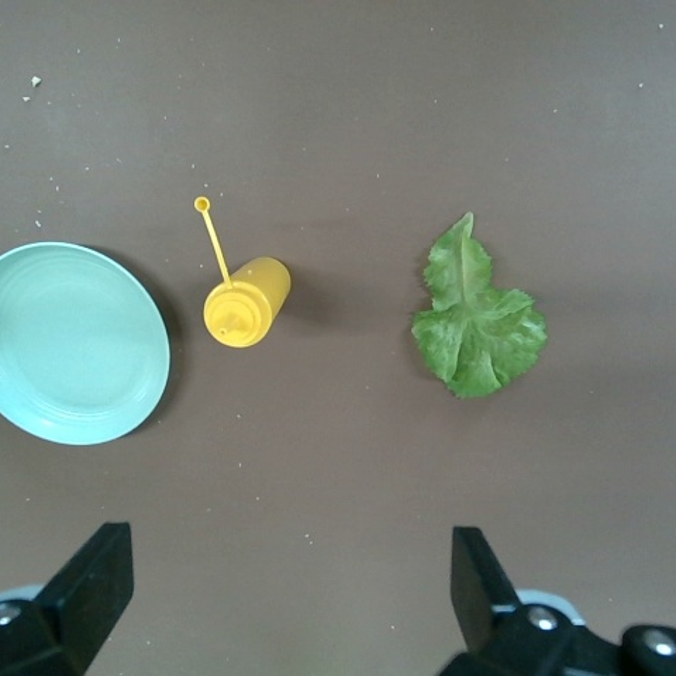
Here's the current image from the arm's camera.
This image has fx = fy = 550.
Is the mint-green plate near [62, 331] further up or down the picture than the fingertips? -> The mint-green plate near [62, 331] is further up in the picture.
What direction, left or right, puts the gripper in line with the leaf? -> Easy: right.
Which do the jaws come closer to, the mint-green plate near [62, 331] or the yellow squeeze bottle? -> Closest is the yellow squeeze bottle.
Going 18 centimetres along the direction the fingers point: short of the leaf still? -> yes
